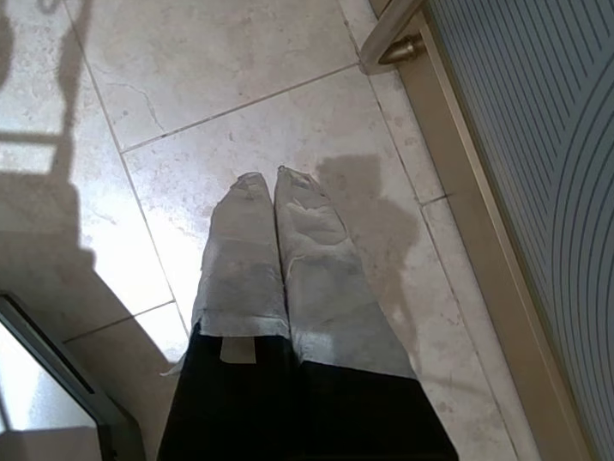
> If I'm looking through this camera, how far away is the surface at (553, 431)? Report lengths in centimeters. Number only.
65.9
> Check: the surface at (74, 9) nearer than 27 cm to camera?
nope
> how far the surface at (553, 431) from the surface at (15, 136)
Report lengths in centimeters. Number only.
70.6
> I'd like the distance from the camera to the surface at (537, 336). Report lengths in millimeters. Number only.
617
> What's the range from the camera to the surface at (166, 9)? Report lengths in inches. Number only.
25.7
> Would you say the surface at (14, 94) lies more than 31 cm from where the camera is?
yep
